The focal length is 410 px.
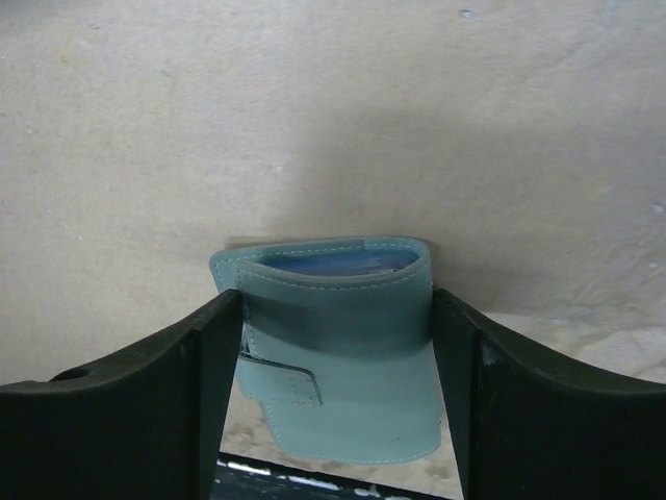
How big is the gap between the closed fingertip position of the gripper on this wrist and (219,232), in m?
0.051

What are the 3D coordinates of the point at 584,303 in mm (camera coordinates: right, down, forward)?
(85, 17, 141)

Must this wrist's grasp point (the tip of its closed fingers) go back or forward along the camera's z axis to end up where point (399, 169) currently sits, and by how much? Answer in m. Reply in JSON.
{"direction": "back", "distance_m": 0.021}

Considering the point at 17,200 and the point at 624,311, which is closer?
the point at 624,311

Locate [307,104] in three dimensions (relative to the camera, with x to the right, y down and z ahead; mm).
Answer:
(-10, -46, 124)

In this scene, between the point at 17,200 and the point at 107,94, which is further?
the point at 17,200

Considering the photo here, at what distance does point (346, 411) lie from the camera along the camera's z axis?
15.4 cm

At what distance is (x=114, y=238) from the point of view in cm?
16.7

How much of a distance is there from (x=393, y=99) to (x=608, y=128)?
5.9cm

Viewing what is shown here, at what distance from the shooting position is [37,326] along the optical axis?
0.210m

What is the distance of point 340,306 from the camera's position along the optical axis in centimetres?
13.0

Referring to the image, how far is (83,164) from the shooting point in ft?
0.495

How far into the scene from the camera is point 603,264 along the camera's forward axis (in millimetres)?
132

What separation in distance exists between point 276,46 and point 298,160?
0.112 ft

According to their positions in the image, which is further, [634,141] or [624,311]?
[624,311]

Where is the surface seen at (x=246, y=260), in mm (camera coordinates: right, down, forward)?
(-32, 2, 141)

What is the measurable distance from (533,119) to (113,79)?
0.427ft

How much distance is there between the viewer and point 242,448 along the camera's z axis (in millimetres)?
233

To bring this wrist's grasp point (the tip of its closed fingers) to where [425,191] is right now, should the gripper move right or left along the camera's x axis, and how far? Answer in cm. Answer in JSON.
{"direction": "right", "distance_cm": 2.8}

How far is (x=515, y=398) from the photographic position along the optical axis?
2.88 inches

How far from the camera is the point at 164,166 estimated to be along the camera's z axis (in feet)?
0.474

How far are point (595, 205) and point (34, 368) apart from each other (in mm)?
287

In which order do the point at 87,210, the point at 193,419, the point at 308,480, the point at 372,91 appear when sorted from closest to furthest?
the point at 193,419
the point at 372,91
the point at 87,210
the point at 308,480

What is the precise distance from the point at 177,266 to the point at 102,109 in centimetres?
6.4

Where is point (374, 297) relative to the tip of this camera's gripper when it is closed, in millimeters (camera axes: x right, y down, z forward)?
(12, -3, -23)

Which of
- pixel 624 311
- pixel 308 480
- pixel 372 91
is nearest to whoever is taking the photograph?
pixel 372 91

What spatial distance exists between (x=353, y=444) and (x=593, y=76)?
0.148 m
